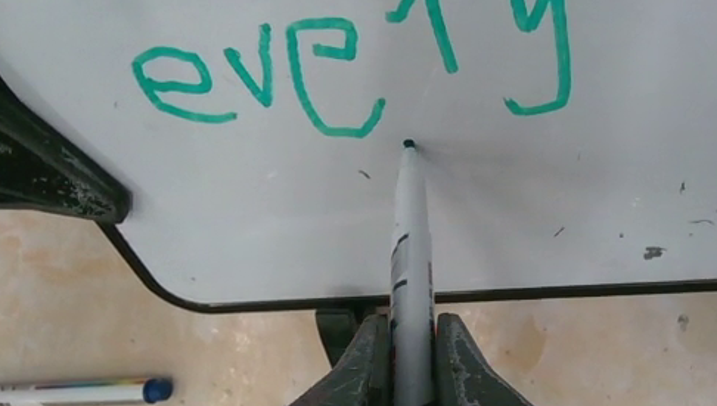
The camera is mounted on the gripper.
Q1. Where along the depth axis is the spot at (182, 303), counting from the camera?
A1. It's roughly 25.5 centimeters from the lens.

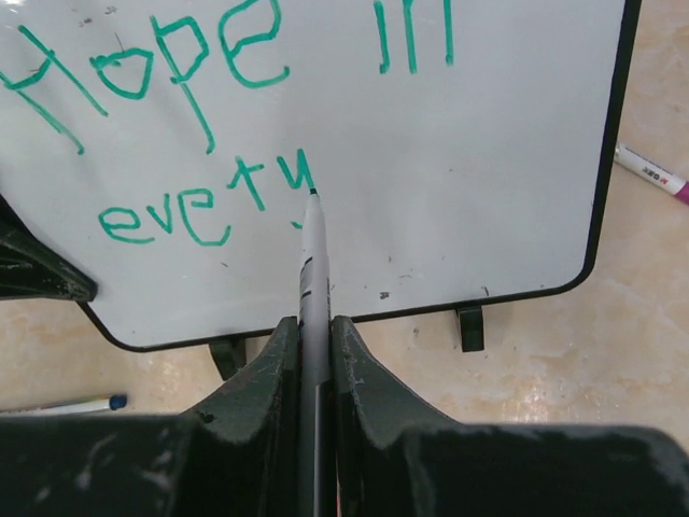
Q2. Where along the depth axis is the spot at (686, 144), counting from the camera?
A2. It's roughly 29.1 centimeters from the lens.

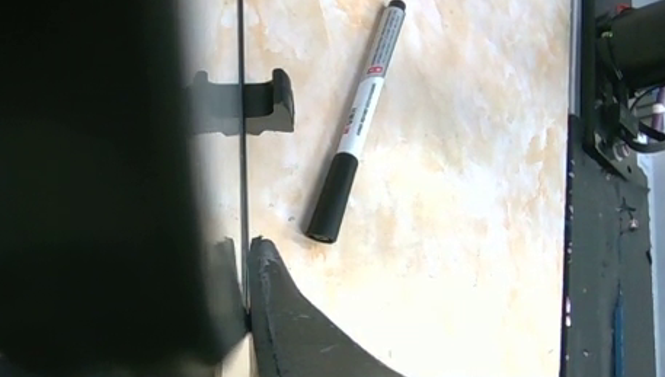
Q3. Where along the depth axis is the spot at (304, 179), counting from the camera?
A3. It's roughly 26.5 centimeters from the lens.

